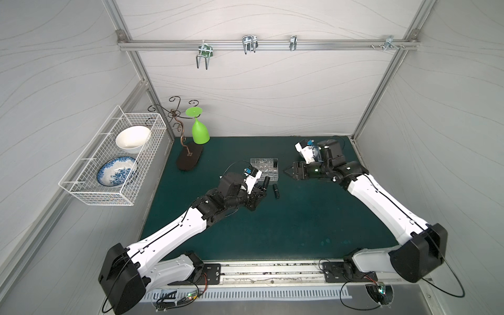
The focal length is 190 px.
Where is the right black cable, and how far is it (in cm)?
(326, 259), 74.6 cm
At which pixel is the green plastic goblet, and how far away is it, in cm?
(200, 135), 94.4 cm
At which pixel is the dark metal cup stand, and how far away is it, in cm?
(188, 159), 110.1 cm
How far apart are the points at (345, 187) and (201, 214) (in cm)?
42.0
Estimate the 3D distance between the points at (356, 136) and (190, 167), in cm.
105.8
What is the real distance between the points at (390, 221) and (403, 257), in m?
0.078
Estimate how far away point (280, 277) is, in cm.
74.4
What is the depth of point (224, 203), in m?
0.573
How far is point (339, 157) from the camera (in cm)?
60.4
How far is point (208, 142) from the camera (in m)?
0.976
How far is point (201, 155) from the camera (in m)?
1.128
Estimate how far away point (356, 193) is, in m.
0.532
